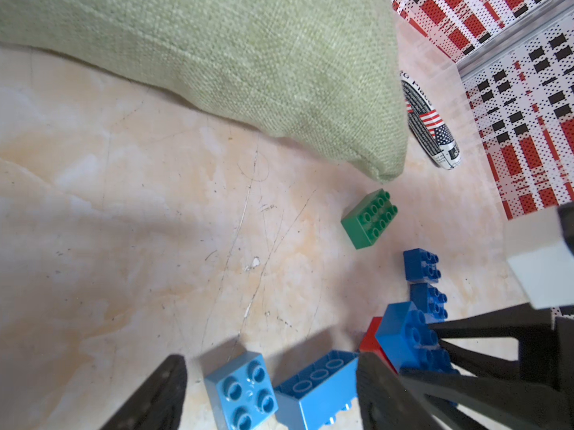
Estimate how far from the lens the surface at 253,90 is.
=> 12.9 cm
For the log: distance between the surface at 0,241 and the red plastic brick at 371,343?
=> 22.7 cm
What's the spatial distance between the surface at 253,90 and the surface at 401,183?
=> 28.5 cm
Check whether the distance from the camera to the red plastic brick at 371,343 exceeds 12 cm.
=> Yes
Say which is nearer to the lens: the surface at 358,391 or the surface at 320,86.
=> The surface at 358,391
